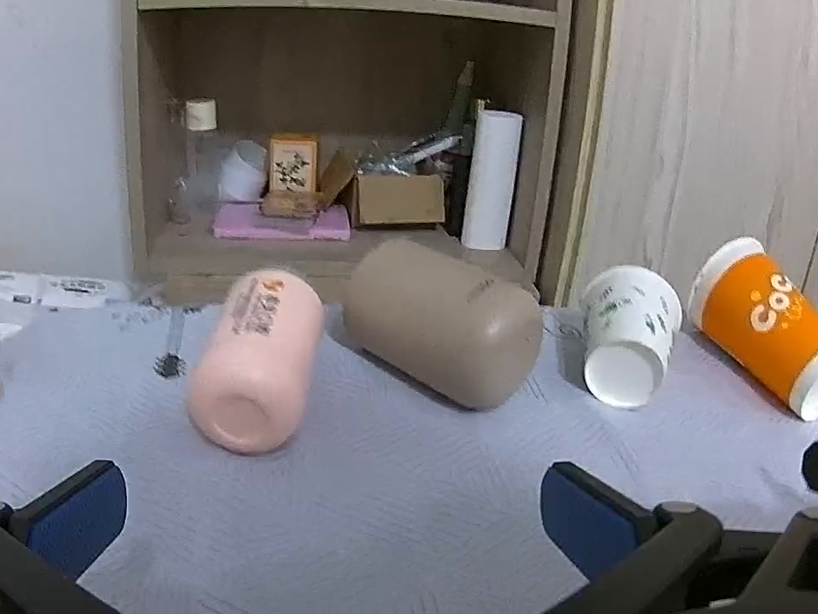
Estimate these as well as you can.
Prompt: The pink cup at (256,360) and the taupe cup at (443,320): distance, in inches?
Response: Around 4.2 inches.

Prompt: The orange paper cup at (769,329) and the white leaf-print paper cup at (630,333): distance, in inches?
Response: Around 5.2 inches.

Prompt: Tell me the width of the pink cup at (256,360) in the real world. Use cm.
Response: Looks like 5.6 centimeters.

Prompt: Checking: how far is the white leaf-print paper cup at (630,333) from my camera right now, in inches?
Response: 14.2 inches or so.

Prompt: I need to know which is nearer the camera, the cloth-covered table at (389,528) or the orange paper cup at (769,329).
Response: Pretty sure it's the cloth-covered table.

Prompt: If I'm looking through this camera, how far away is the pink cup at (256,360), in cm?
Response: The camera is 30.8 centimeters from the pink cup at (256,360).

